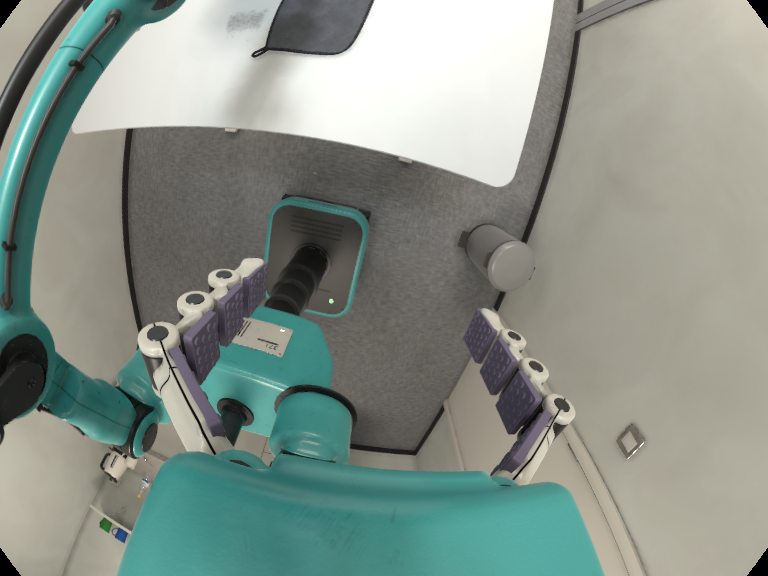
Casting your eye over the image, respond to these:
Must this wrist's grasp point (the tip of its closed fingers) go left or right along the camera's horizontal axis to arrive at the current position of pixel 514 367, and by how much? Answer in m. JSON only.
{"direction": "right", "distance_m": 0.064}

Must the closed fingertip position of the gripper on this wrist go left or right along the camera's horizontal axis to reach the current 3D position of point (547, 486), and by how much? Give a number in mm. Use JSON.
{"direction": "right", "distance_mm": 41}

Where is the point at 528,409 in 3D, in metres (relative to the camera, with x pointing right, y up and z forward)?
(0.055, -0.047, 0.090)

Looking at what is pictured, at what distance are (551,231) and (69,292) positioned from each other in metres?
2.743

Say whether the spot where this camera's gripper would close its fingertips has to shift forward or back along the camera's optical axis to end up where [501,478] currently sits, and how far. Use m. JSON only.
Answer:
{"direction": "back", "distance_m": 0.095}

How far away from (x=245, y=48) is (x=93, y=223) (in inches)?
64.32

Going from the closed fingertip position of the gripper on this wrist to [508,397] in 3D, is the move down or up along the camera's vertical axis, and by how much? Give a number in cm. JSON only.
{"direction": "down", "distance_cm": 3.9}

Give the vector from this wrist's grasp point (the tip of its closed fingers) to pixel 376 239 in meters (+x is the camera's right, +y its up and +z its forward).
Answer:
(-0.034, 0.268, 1.332)

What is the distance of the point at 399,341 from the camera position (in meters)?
1.771

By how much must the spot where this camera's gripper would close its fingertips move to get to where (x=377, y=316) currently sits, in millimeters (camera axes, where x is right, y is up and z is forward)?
(-33, -165, 1536)

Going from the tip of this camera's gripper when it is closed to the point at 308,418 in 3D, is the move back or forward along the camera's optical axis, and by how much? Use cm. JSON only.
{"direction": "forward", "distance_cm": 27.2}

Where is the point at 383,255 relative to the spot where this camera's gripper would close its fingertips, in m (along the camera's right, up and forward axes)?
(0.004, 0.186, 1.372)

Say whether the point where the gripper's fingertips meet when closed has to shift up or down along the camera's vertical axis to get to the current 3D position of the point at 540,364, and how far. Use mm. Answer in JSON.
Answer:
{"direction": "down", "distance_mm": 26}

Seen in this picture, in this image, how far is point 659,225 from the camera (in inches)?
23.49

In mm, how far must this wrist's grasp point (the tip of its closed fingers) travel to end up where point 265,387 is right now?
435

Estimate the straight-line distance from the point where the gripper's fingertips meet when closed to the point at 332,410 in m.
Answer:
0.383

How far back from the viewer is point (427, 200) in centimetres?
139.7

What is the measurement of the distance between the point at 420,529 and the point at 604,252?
1.219 meters

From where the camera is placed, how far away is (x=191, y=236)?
1417 mm

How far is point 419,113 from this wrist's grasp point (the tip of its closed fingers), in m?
0.435
